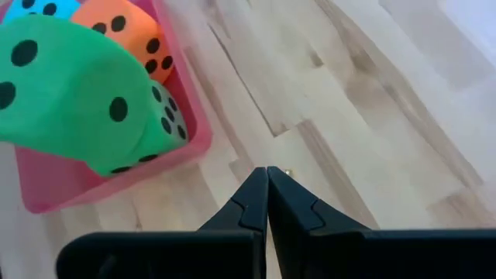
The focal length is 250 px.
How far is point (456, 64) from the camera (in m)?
0.250
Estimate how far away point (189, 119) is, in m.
0.293
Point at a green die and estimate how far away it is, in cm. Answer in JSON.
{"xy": [74, 81], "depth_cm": 15.0}
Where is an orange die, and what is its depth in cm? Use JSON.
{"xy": [114, 18], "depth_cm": 23.8}
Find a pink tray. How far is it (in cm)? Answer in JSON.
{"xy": [60, 184], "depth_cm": 30.5}
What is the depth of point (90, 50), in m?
0.152
